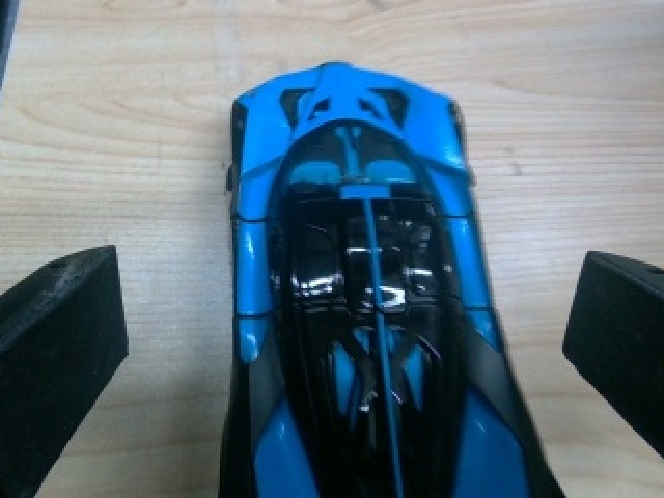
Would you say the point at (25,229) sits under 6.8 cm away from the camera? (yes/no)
no
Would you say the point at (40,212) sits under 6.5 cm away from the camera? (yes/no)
no
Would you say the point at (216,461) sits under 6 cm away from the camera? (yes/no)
no
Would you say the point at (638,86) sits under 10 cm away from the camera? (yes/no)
no
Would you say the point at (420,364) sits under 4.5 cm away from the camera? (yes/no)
no
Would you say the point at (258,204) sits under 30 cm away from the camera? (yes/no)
yes
